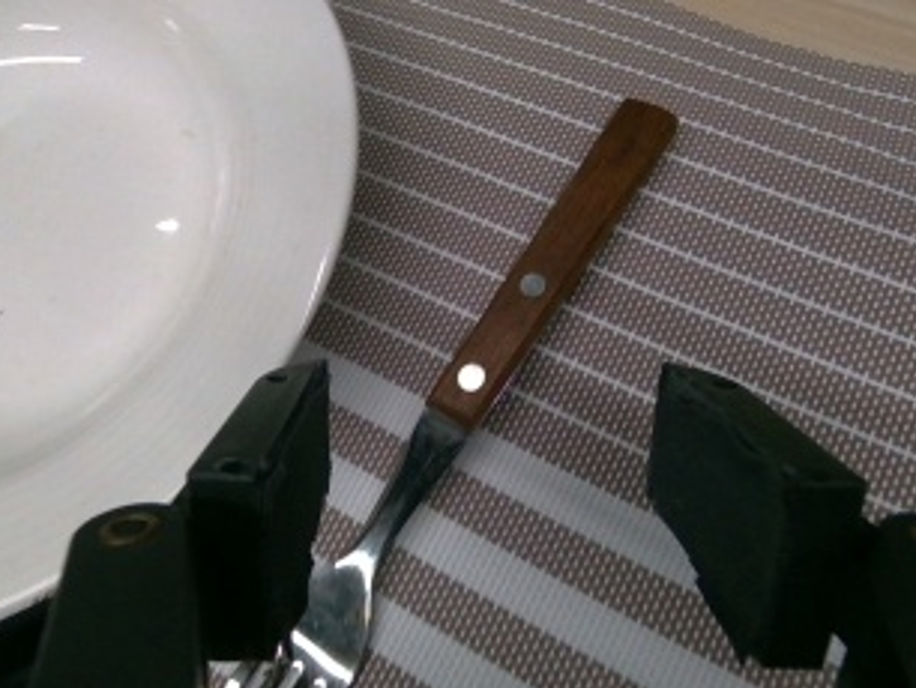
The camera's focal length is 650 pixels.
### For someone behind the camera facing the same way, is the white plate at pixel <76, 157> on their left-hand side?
yes

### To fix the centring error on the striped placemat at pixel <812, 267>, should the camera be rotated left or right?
right

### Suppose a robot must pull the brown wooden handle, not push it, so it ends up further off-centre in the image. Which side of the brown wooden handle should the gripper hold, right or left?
right

